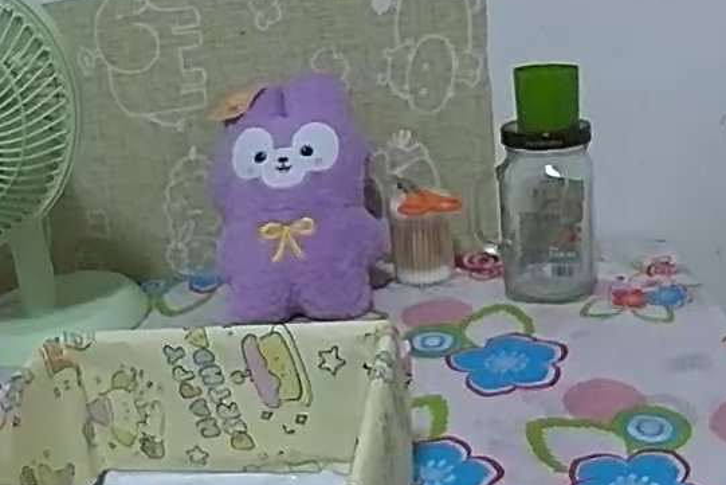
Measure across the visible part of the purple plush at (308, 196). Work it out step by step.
Physical span ≈ 12.5 cm
Endpoints: (217, 205), (365, 192)
Span in the image = √((365 - 217)² + (205 - 192)²) = 149 px
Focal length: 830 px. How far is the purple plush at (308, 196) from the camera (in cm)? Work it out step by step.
Depth = focal length · physical span / span in the image = 830 · 12.5 / 149 = 69.6 cm
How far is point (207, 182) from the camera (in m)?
0.701
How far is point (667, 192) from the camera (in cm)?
79.4
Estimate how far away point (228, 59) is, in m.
0.726
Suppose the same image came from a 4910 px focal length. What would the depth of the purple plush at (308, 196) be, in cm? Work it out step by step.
Depth = focal length · physical span / span in the image = 4910 · 12.5 / 149 = 411.9 cm
